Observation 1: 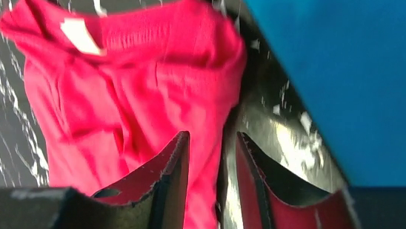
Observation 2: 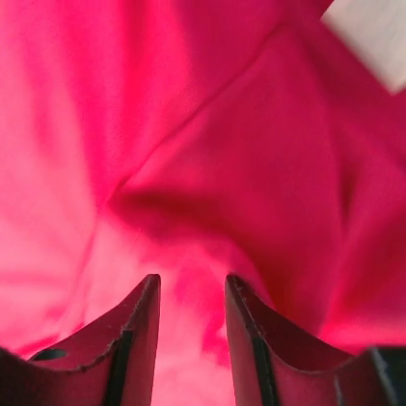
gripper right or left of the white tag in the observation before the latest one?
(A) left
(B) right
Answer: B
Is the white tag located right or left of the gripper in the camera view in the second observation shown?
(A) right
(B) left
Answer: A
